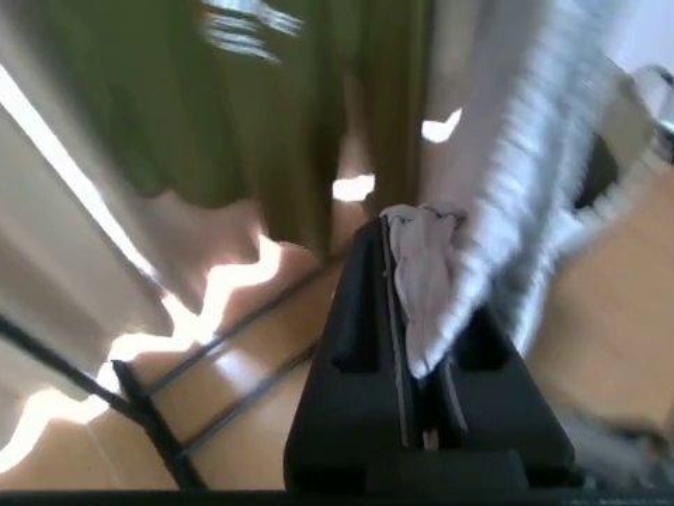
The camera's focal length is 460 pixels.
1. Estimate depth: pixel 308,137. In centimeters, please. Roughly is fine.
Depth: 57 cm.
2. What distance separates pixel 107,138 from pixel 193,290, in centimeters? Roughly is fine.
Just about 44 cm.
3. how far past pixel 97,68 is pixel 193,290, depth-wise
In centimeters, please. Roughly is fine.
About 46 cm further away.
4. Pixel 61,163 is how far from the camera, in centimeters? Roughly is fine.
Pixel 61,163 sits about 68 cm away.
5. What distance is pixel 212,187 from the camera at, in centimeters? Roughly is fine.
Somewhere near 75 cm.
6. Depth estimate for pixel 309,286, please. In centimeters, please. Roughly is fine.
117 cm, roughly.
